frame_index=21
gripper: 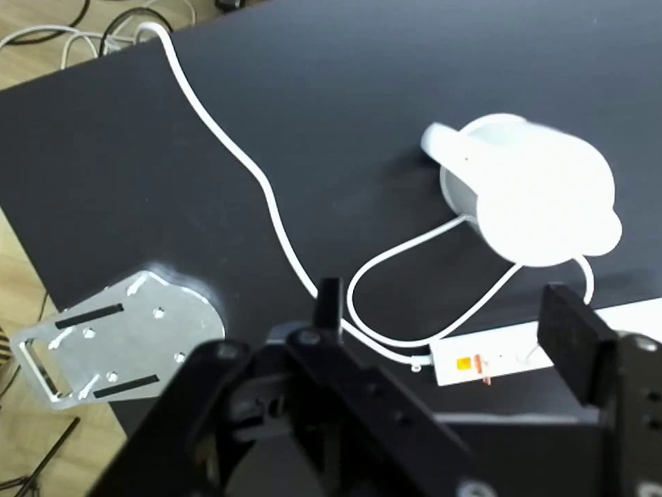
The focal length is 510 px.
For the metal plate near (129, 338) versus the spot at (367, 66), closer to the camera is the spot at (367, 66).
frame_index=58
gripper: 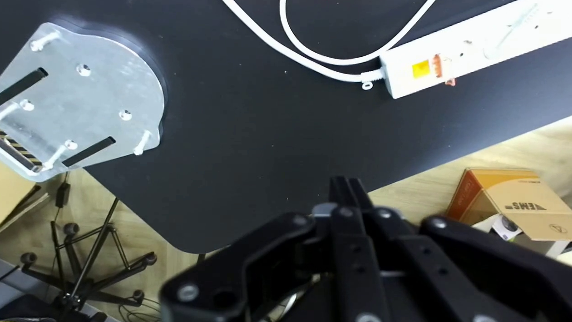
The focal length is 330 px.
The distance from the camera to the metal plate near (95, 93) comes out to 43 cm.
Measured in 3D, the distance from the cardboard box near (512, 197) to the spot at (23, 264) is 243 cm.
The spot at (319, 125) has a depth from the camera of 48 cm.
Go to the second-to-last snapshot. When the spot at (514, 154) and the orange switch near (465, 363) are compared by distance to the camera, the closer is the spot at (514, 154).
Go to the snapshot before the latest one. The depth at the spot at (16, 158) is 63 cm.
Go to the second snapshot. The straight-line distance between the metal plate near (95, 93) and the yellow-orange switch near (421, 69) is 41 cm.
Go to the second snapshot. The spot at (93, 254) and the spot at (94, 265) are 37 cm apart.
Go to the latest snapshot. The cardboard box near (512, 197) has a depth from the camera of 136 cm.
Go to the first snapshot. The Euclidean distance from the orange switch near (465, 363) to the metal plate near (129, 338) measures 45 cm.
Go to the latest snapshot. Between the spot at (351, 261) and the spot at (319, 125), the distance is 40 cm.
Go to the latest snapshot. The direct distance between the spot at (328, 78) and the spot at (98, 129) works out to 32 cm.
